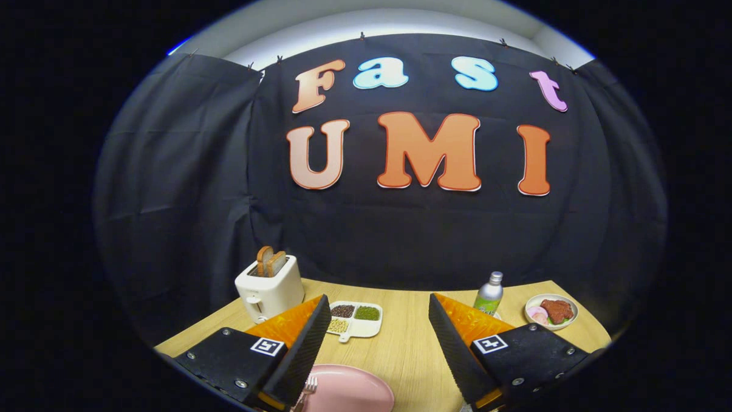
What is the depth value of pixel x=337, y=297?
It's about 593 millimeters away.

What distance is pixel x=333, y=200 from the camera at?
Roughly 757 millimeters.

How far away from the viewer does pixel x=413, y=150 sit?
620 millimeters, roughly.

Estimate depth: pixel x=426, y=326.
Close to 409 millimeters.

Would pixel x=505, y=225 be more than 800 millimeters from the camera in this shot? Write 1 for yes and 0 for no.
0

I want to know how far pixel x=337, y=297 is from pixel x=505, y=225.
approx 642 millimeters

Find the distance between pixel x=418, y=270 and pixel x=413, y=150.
approx 493 millimeters

